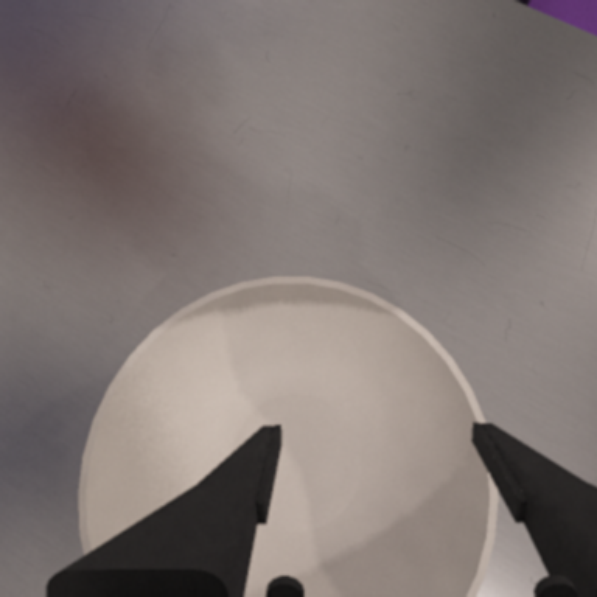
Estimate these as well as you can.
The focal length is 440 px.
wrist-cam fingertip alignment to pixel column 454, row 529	3.9 centimeters right, then 7.6 centimeters down
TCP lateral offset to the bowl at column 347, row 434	0.3 centimeters left
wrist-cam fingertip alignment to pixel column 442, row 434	3.8 centimeters right, then 4.6 centimeters down
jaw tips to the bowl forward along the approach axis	9.4 centimeters
